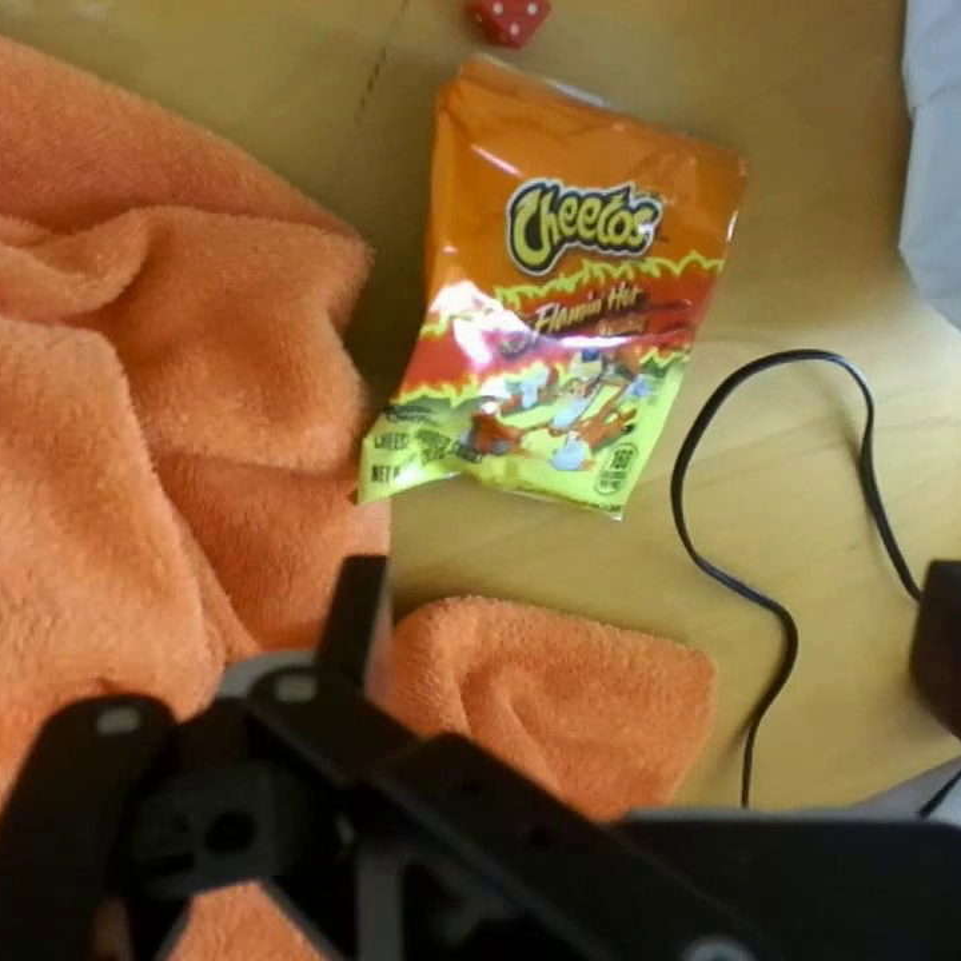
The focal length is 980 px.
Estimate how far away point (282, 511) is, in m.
0.277
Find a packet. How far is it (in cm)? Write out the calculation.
Position in the image: (579, 306)
Edges: (513, 491), (599, 104)
Apparent size = √((599 − 513)² + (491 − 104)²) = 396 px
Physical size ≈ 10.7 cm
Depth = focal length × physical size / apparent size = 980 × 10.7 / 396 = 26.5 cm
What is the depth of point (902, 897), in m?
0.085
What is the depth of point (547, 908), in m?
0.074
